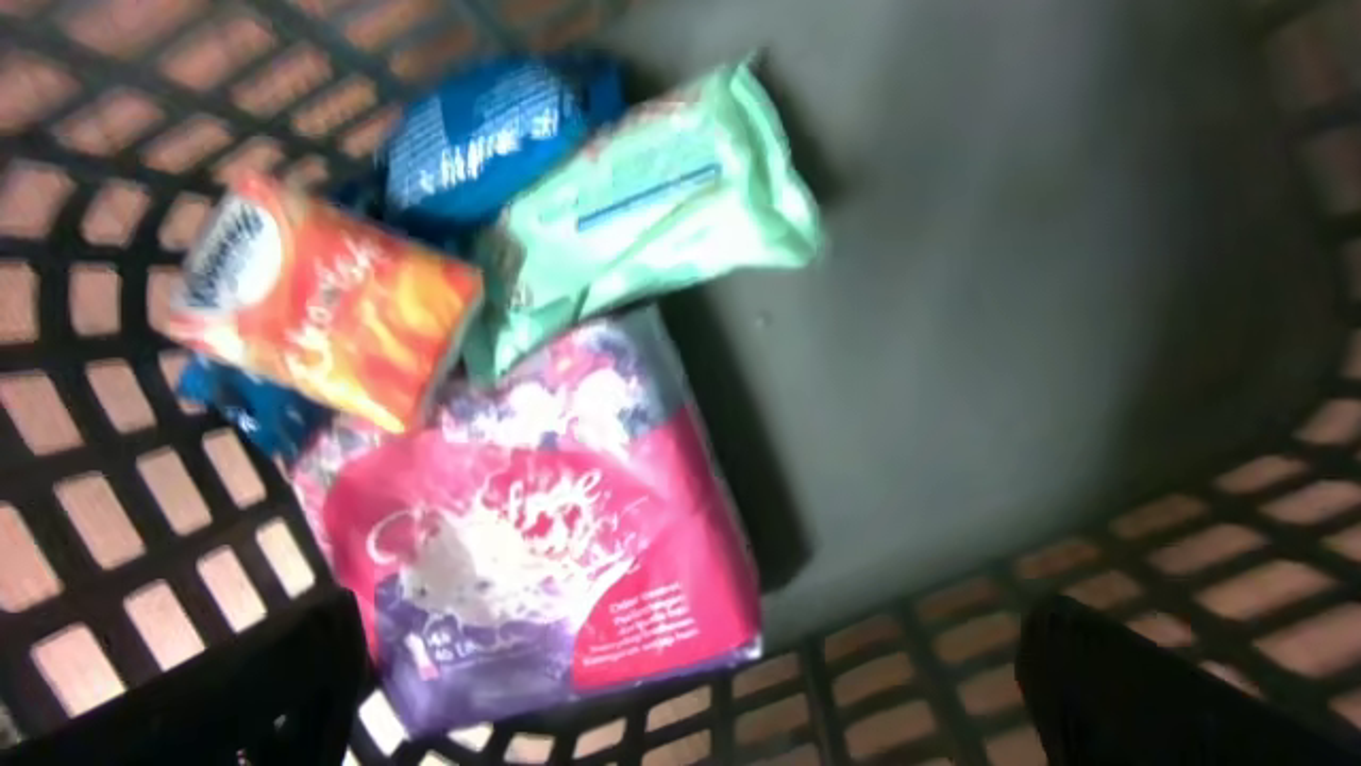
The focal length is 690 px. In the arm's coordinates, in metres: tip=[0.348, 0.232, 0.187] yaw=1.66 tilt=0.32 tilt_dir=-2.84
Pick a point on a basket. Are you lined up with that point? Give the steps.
Basket: at (166, 92)
Going straight down, the gripper lands at: (712, 432)
Gap right in the picture ≈ -0.134 m
Gap up in the picture ≈ 0.094 m
Picture right, in the arm's axes = (cos(yaw), sin(yaw)) = (cos(1.66), sin(1.66)) = (-0.089, 0.996)
Picture up, in the arm's axes = (-sin(yaw), cos(yaw)) = (-0.996, -0.089)
Move = gap right × picture right + gap up × picture up = -0.134 × (-0.089, 0.996) + 0.094 × (-0.996, -0.089) = (-0.082, -0.142) m
Goal = tip + move = (0.348, 0.232) + (-0.082, -0.142) = (0.266, 0.090) m
Distance to move = √((-0.082)² + (-0.142)²) = 0.164 m
Lined up (within 0.02 m)? 0.164 ≥ 0.02, so no
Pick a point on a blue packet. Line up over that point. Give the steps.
Blue packet: at (513, 113)
Going straight down, the gripper lands at: (712, 432)
Gap right in the picture ≈ -0.061 m
Gap up in the picture ≈ 0.099 m
Picture right, in the arm's axes = (cos(yaw), sin(yaw)) = (cos(1.66), sin(1.66)) = (-0.089, 0.996)
Picture up, in the arm's axes = (-sin(yaw), cos(yaw)) = (-0.996, -0.089)
Move = gap right × picture right + gap up × picture up = -0.061 × (-0.089, 0.996) + 0.099 × (-0.996, -0.089) = (-0.093, -0.070) m
Goal = tip + move = (0.348, 0.232) + (-0.093, -0.070) = (0.255, 0.162) m
Distance to move = √((-0.093)² + (-0.070)²) = 0.116 m
Lined up to begin with (within 0.02 m)? 0.116 ≥ 0.02, so no
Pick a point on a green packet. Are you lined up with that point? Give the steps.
Green packet: at (677, 205)
Going straight down, the gripper lands at: (712, 432)
Gap right in the picture ≈ -0.011 m
Gap up in the picture ≈ 0.071 m
Picture right, in the arm's axes = (cos(yaw), sin(yaw)) = (cos(1.66), sin(1.66)) = (-0.089, 0.996)
Picture up, in the arm's axes = (-sin(yaw), cos(yaw)) = (-0.996, -0.089)
Move = gap right × picture right + gap up × picture up = -0.011 × (-0.089, 0.996) + 0.071 × (-0.996, -0.089) = (-0.070, -0.017) m
Goal = tip + move = (0.348, 0.232) + (-0.070, -0.017) = (0.278, 0.215) m
Distance to move = √((-0.070)² + (-0.017)²) = 0.072 m
Lined up (within 0.02 m)? 0.072 ≥ 0.02, so no
